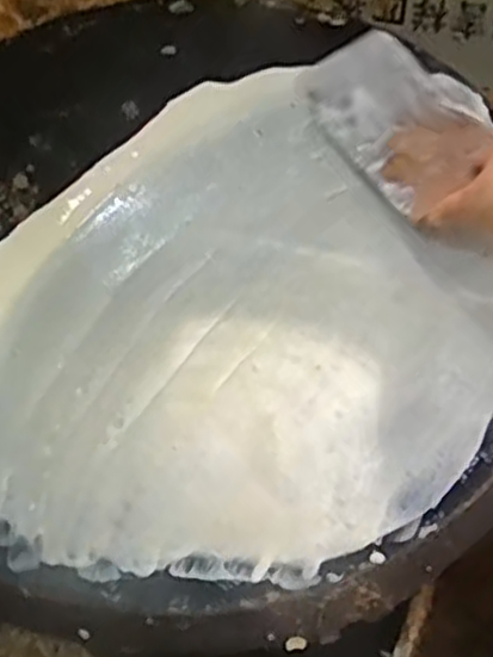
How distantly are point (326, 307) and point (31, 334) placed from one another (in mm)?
225

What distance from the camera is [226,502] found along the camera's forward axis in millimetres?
566

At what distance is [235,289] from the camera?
65.6 cm

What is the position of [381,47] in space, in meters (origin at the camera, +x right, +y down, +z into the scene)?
(0.128, -0.259, 0.811)

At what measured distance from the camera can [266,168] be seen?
0.720 meters

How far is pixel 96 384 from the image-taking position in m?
0.609

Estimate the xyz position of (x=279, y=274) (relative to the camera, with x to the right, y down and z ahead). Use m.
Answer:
(0.027, -0.040, 0.663)

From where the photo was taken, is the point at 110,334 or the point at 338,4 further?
the point at 338,4

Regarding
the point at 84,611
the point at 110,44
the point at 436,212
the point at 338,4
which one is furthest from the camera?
the point at 338,4

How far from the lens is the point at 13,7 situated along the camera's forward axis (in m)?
0.954

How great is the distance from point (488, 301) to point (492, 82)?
0.572 m

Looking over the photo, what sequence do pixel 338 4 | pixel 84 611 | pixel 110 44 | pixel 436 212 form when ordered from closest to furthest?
1. pixel 84 611
2. pixel 436 212
3. pixel 110 44
4. pixel 338 4

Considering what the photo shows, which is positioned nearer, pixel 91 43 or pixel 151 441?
pixel 151 441

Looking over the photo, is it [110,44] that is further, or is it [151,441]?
[110,44]

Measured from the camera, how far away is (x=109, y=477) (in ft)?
1.881

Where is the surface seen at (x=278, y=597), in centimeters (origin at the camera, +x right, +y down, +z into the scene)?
(2.2, 18.3, 53.7)

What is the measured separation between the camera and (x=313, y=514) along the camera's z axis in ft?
1.842

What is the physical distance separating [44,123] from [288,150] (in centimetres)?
21.5

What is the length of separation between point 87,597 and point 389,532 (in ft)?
0.694

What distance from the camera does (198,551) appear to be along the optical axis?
0.551m

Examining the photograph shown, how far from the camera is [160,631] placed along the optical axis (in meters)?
0.539

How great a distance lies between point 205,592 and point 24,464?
15.8cm

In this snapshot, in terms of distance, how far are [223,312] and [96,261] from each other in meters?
0.111
